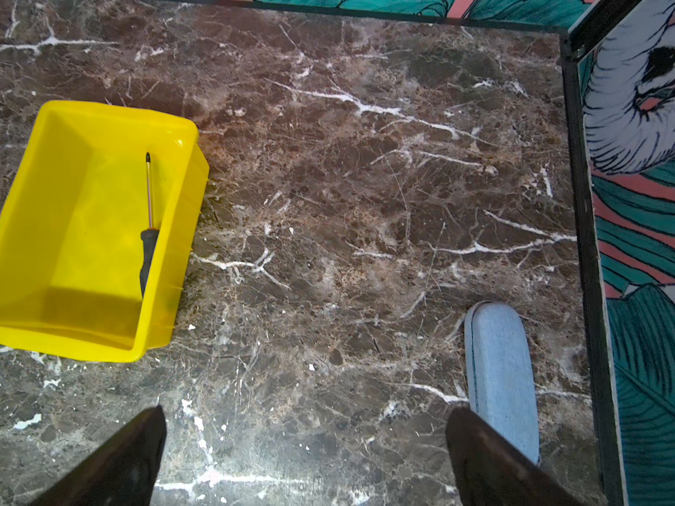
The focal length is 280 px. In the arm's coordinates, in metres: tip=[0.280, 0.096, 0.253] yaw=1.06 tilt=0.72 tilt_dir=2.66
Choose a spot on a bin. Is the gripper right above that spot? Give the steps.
Bin: at (69, 228)
Going straight down, the gripper lands at: (306, 362)
Gap right in the image ≈ -0.294 m
Gap up in the image ≈ 0.150 m
Image right, in the arm's axes = (cos(yaw), sin(yaw)) = (cos(1.06), sin(1.06)) = (0.489, 0.872)
Image up, in the arm's axes = (-sin(yaw), cos(yaw)) = (-0.872, 0.489)
Move = gap right · image right + gap up · image up = -0.294 · (0.489, 0.872) + 0.150 · (-0.872, 0.489) = (-0.275, -0.183) m
Target = tip + move = (0.280, 0.096) + (-0.275, -0.183) = (0.005, -0.087) m
Distance to move = √((-0.275)² + (-0.183)²) = 0.330 m
Lined up (within 0.02 m)? 0.330 ≥ 0.02, so no
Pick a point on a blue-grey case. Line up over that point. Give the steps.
Blue-grey case: at (500, 376)
Going straight down, the gripper lands at: (306, 362)
Gap right in the image ≈ 0.199 m
Gap up in the image ≈ -0.012 m
Image right, in the arm's axes = (cos(yaw), sin(yaw)) = (cos(1.06), sin(1.06)) = (0.489, 0.872)
Image up, in the arm's axes = (-sin(yaw), cos(yaw)) = (-0.872, 0.489)
Move = gap right · image right + gap up · image up = 0.199 · (0.489, 0.872) + (-0.012) · (-0.872, 0.489) = (0.108, 0.168) m
Target = tip + move = (0.280, 0.096) + (0.108, 0.168) = (0.388, 0.264) m
Distance to move = √(0.108² + 0.168²) = 0.200 m
Lined up to begin with (within 0.02 m)? 0.200 ≥ 0.02, so no
